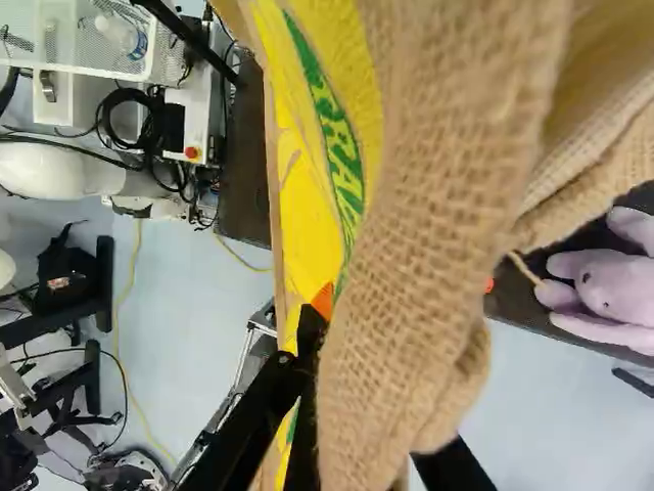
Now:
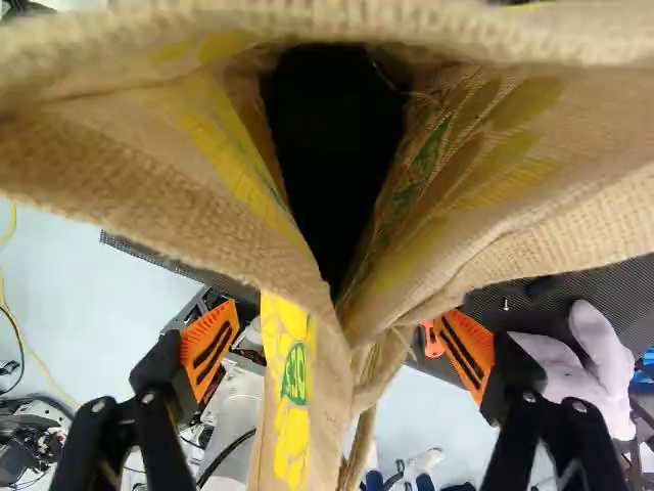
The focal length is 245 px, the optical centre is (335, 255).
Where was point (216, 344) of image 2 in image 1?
moved
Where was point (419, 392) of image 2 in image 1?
[513, 416]
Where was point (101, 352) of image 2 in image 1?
[191, 393]
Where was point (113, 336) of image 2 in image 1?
[201, 374]
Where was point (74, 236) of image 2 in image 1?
[174, 286]
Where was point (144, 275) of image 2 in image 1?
[225, 312]
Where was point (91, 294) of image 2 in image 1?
[185, 335]
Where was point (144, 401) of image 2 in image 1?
moved
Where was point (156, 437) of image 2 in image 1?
on the gripper
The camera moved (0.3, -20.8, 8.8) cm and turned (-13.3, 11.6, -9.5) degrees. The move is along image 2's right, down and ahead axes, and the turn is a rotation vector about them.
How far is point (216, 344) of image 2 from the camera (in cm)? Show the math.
In image 1: it moved, so can't triangulate
Depth ≈ 14.5 cm
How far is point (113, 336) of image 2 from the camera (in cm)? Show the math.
In image 1: (201, 374)
Lens distortion: small
Corrected for the turn = (201, 374) rotated by (13.3, -11.6, 9.5) degrees = (126, 293)
Shift in y = 293 - 336 = -43 px
Pixels from centre = 293 - 255 = 38 px
Depth = (focal length * move down - pixels from centre * move ahead) / shift = (245 * (-20.8) - 38 * 8.8) / (-43) = (-5096 - 334.4) / (-43) = -5430.4 / (-43) = 126.3 cm
